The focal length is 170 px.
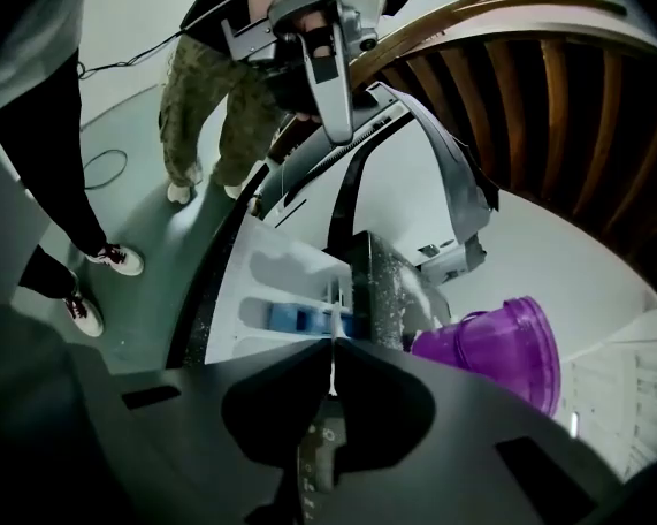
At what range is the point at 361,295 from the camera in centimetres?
20.0

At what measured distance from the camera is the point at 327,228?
0.534 m

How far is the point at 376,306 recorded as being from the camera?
0.180 metres

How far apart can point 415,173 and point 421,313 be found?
32.3 cm

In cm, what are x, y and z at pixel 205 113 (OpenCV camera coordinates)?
(-46.9, -55.0, 44.0)

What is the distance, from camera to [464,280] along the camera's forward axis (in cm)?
119.8

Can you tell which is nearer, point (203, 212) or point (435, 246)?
point (435, 246)

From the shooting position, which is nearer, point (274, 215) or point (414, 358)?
point (414, 358)

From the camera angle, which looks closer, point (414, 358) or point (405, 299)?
point (414, 358)

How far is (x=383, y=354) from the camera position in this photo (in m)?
0.081

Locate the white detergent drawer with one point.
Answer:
(261, 273)

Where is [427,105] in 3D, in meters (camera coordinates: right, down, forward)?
(0.784, -1.240, 0.951)

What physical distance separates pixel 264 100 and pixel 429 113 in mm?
531

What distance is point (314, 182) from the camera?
0.570m

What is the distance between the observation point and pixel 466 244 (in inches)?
32.26

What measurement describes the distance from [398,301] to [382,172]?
0.353 m

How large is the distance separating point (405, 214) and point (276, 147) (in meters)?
1.407

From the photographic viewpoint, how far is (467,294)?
3.788ft

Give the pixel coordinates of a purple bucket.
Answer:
[502, 350]
